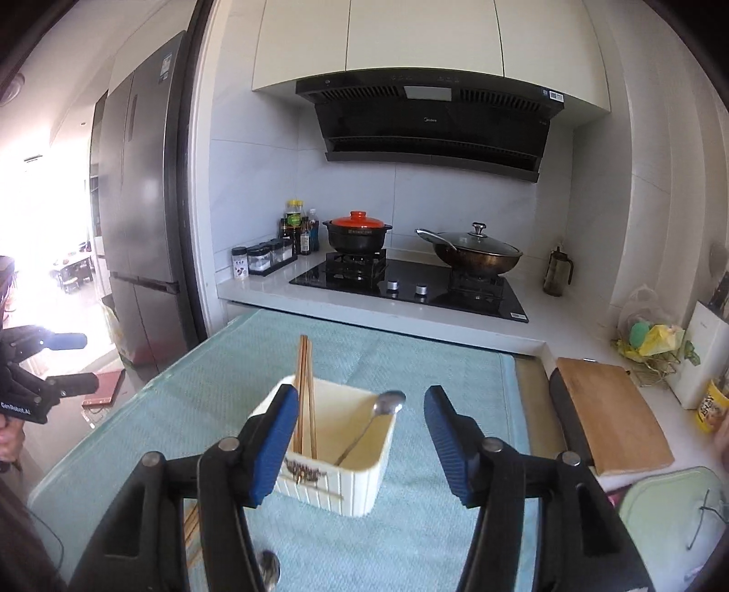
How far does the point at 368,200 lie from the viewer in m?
1.167

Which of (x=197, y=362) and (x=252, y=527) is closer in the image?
(x=252, y=527)

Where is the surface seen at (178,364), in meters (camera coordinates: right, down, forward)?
(-0.436, 0.117, 0.564)

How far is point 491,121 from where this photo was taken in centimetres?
72.1

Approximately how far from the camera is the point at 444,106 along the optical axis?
73.8 cm

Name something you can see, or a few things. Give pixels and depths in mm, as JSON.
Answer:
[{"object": "shiny metal spoon", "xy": [390, 401], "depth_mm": 332}]

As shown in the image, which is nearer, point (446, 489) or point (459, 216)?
point (446, 489)

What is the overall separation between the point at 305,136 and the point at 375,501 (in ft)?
4.548

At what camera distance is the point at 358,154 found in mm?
1010

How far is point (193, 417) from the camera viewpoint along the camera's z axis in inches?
16.89

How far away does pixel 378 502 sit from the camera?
1.060 feet

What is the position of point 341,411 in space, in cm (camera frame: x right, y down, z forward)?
(-2.7, 13.3, 37.2)

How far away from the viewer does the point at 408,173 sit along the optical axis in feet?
3.495

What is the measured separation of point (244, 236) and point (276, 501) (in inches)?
35.99

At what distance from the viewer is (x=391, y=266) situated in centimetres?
108.9

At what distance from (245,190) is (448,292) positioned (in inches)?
31.81

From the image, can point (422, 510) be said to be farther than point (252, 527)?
Yes

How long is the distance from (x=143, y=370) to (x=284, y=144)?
1.540 metres
